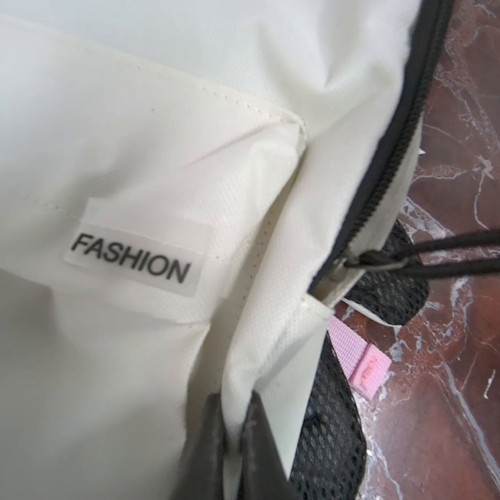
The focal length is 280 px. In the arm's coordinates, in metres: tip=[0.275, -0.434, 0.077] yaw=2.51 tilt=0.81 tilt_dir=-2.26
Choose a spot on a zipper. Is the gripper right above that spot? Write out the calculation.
Zipper: pixel (428, 33)
Where the gripper would land: (227, 386)
Gap right in the picture ≈ 0.054 m
Gap up in the picture ≈ 0.098 m
Picture right, in the arm's axes = (cos(yaw), sin(yaw)) = (cos(2.51), sin(2.51)) = (-0.807, 0.590)
Picture up, in the arm's axes = (-sin(yaw), cos(yaw)) = (-0.590, -0.807)
Move = gap right · picture right + gap up · picture up = 0.054 · (-0.807, 0.590) + 0.098 · (-0.590, -0.807) = (-0.101, -0.047) m
New position = tip + move = (0.275, -0.434) + (-0.101, -0.047) = (0.174, -0.481) m
Distance to move = √((-0.101)² + (-0.047)²) = 0.111 m
Lined up (within 0.02 m)? 0.111 ≥ 0.02, so no
